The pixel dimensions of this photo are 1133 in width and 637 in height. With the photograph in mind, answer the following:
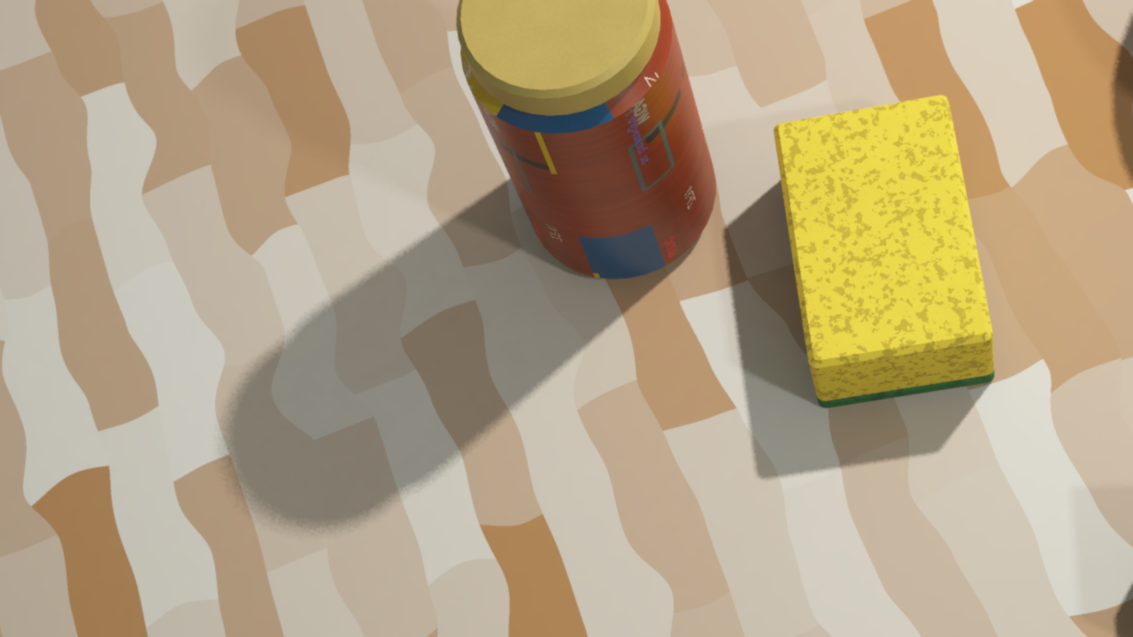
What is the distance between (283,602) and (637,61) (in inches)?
9.29

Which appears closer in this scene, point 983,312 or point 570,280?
point 983,312

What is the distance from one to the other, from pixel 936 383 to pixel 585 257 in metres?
0.131

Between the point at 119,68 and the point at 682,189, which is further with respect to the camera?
the point at 119,68

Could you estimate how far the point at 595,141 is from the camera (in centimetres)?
73.8

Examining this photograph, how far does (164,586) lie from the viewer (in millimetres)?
822

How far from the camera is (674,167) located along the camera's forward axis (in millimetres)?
781

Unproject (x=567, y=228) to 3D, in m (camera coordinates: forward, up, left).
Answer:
(0.799, 0.031, 0.000)

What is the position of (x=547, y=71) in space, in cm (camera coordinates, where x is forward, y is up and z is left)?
(71.8, 7.7, 0.6)

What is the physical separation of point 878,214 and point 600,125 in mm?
113

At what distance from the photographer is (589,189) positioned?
76.7cm

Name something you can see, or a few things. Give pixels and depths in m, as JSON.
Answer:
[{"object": "sponge", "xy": [884, 252], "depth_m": 0.779}]

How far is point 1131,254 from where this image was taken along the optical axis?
2.640ft

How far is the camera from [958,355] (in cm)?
77.0

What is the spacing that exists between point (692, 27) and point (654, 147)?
0.422ft

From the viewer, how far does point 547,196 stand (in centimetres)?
77.9

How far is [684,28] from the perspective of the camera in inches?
34.46

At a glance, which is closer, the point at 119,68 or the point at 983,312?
the point at 983,312
